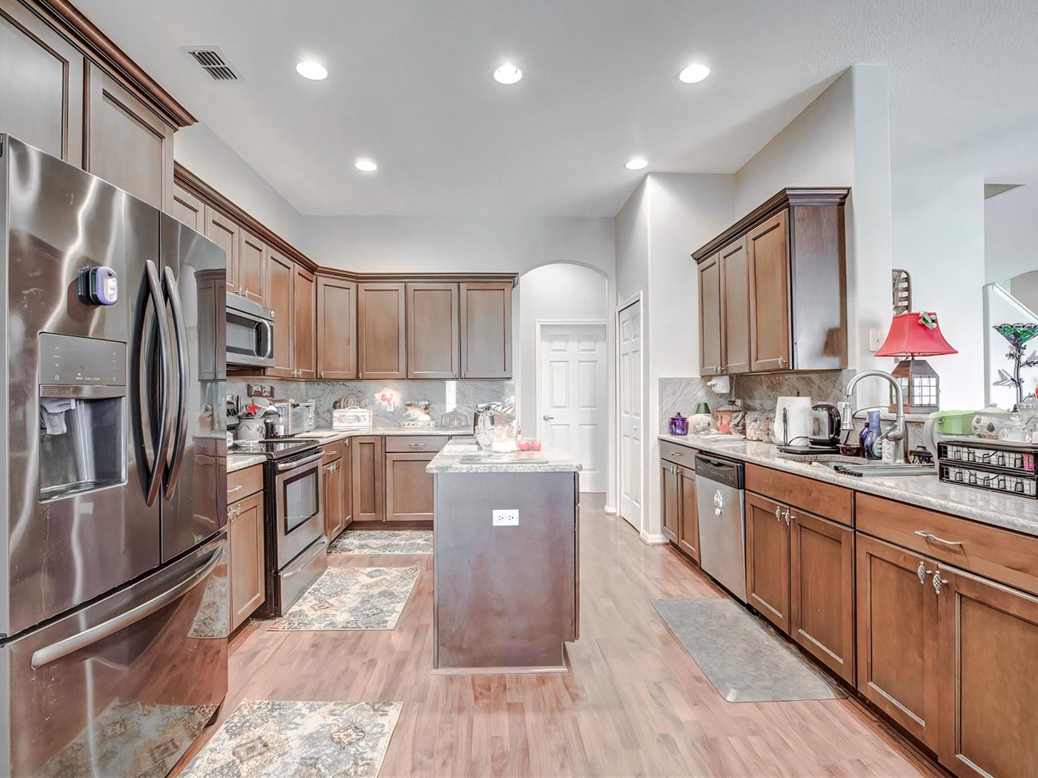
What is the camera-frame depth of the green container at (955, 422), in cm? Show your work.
Opposite edges: (931, 415), (974, 415)
True span across the line of sight: about 17.2 cm
Span in pixels = 974 - 931 = 43 px
Focal length: about 530 px
Depth = focal length * true span / span in pixels = 530 * 17.2 / 43 = 212.0 cm
